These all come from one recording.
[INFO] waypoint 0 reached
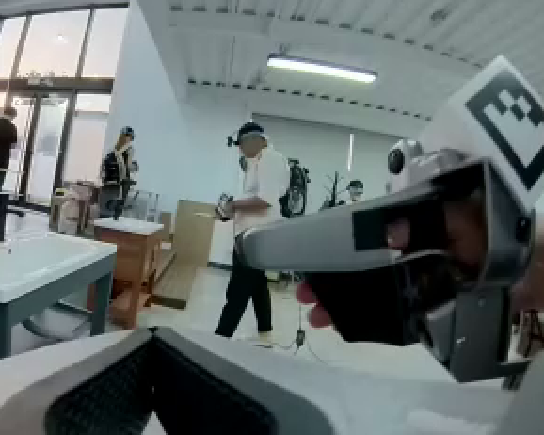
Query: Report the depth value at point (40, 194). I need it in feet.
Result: Point (40, 194) sits 13.4ft from the camera.
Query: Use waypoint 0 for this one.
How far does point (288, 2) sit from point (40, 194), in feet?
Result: From point (40, 194) to point (288, 2) it is 16.8ft.
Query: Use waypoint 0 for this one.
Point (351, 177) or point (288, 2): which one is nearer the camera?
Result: From the camera's viewpoint, the closer of point (351, 177) and point (288, 2) is point (288, 2).
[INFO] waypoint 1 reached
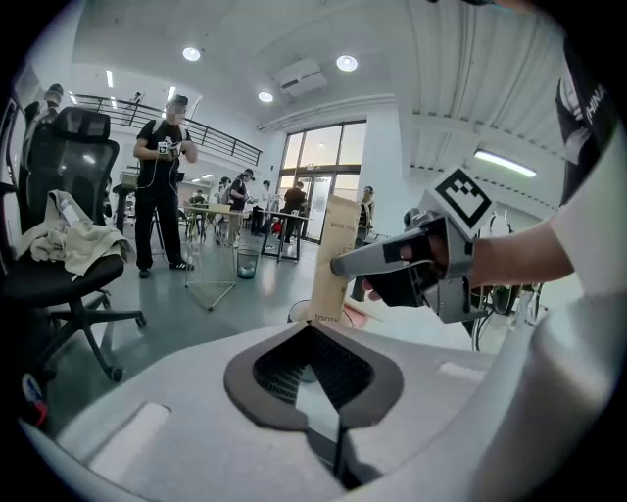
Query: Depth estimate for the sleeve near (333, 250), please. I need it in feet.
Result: In camera coordinates, the sleeve near (333, 250) has a depth of 0.6ft.
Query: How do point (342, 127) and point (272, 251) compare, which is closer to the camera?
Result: Point (342, 127) and point (272, 251) differ in depth, and the closer of them is point (272, 251).
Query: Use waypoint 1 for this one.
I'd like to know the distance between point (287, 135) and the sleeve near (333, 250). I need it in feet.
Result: Point (287, 135) and the sleeve near (333, 250) are 24.1ft apart.
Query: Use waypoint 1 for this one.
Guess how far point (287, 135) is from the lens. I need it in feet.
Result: Point (287, 135) is at a depth of 18.0ft.
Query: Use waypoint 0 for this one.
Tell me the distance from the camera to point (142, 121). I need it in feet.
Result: The scene depth at point (142, 121) is 13.2ft.
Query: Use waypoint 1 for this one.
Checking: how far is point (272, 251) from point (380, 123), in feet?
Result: The Euclidean distance from point (272, 251) to point (380, 123) measures 15.0ft.
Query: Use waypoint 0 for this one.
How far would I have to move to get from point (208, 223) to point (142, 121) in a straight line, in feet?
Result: The 3D distance between point (208, 223) and point (142, 121) comes to 6.5ft.
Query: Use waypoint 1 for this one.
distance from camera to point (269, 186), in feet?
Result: The depth of point (269, 186) is 18.8ft.
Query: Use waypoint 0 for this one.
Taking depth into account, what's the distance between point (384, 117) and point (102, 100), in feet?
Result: Measured in 3D, the distance from point (384, 117) to point (102, 100) is 16.6ft.
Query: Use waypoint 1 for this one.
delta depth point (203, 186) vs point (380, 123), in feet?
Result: The range offset of point (203, 186) beyond point (380, 123) is 3.0ft.
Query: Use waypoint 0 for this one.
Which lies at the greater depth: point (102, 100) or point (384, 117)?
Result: Between point (102, 100) and point (384, 117), the one lying at greater depth is point (384, 117).
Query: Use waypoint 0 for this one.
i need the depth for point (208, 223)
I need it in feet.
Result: Point (208, 223) appears at a camera distance of 14.2ft.
